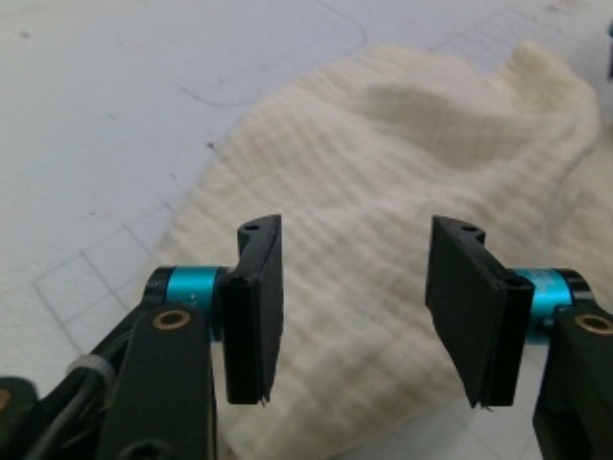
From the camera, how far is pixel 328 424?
133 mm

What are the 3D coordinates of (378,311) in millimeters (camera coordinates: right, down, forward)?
(26, 29, 147)

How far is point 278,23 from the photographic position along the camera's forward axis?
295 millimetres

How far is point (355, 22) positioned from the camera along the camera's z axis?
1.012 feet

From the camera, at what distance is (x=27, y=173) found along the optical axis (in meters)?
0.193

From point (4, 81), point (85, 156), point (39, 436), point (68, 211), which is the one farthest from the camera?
point (4, 81)

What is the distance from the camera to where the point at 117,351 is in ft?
0.227

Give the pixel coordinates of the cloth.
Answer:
(407, 181)

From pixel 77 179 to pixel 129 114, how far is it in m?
0.050

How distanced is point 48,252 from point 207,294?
0.124 metres

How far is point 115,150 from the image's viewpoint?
0.206m

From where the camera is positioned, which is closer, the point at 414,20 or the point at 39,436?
the point at 39,436

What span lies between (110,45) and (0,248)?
0.154 metres

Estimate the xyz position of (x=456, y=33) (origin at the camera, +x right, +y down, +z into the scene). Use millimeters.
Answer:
(115, -150, 313)

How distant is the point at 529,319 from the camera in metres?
0.070

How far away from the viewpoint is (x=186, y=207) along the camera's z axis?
187mm

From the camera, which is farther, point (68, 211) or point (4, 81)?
point (4, 81)

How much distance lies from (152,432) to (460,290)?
0.205 feet
